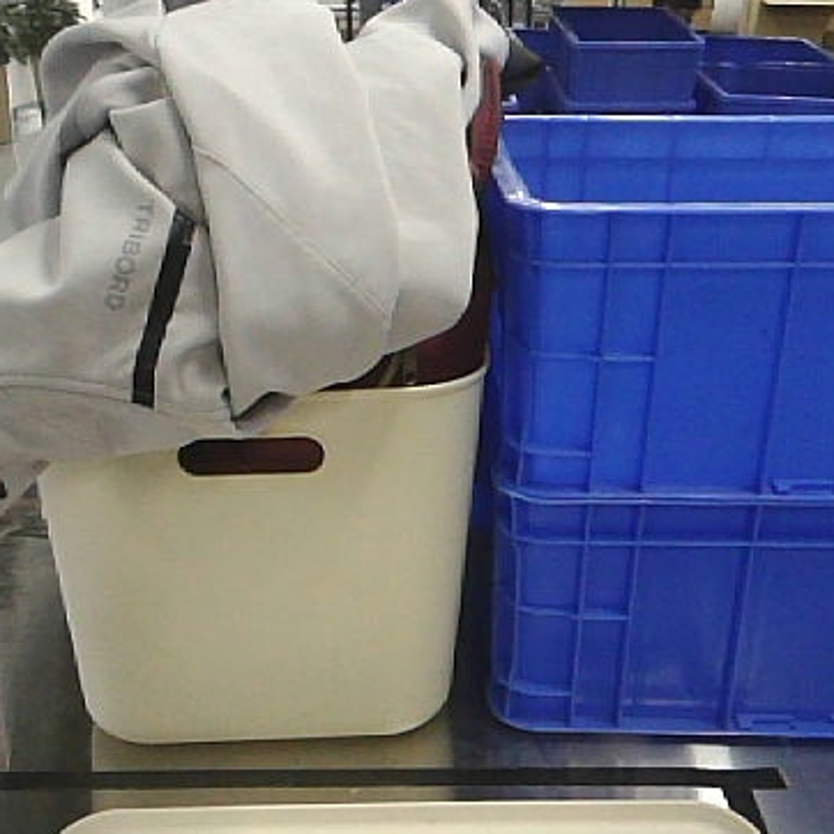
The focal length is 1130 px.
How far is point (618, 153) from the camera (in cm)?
84.1
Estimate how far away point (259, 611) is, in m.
0.640
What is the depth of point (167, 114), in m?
0.476
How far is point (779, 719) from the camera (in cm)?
69.5
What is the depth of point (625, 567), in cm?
64.5
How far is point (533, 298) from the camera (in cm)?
58.8
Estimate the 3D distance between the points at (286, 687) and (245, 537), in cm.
10.1
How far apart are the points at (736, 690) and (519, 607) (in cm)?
14.3
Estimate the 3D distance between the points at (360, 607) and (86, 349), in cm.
23.4
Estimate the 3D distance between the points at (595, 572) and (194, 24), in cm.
35.5
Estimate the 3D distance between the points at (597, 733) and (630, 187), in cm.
41.5
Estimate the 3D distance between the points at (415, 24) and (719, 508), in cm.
32.4
